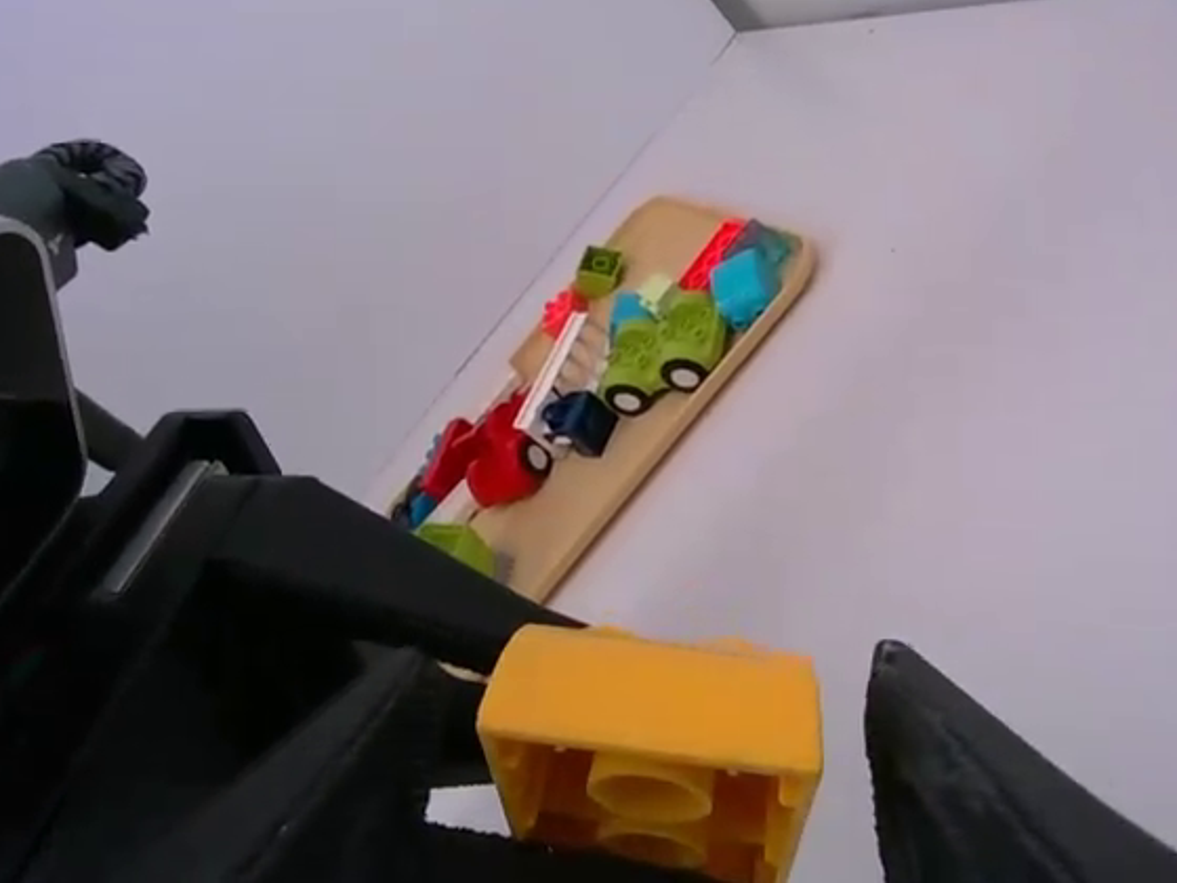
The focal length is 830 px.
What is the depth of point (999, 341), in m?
0.364
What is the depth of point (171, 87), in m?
0.639
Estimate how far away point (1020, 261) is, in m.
0.382
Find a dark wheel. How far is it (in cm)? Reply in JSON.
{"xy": [684, 373], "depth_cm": 49.1}
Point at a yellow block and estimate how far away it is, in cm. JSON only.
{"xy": [669, 755], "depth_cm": 7.5}
